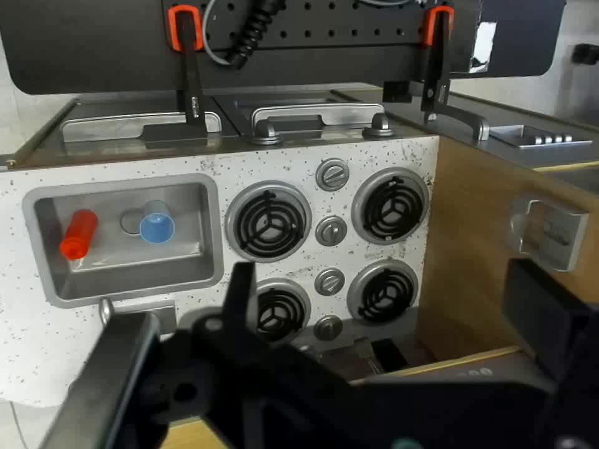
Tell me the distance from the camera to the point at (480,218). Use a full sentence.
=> The point at (480,218) is at a depth of 631 millimeters.
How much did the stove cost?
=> Can't tell from the photo.
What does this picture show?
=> A robot gripper's camera view of a toy kitchen, with a red object and a blue cup in the sink beside a stove with four black coil burners.
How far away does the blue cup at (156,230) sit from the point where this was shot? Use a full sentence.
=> In this image, the depth of the blue cup at (156,230) is roughly 642 millimeters.
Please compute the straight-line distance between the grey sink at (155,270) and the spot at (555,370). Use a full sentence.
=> Measured point to point, the grey sink at (155,270) and the spot at (555,370) are 654 millimeters apart.
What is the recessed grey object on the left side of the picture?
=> It is a toy-like sink basin.
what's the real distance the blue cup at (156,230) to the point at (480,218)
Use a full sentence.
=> A string stretched from the blue cup at (156,230) to the point at (480,218) would measure 450 millimeters.
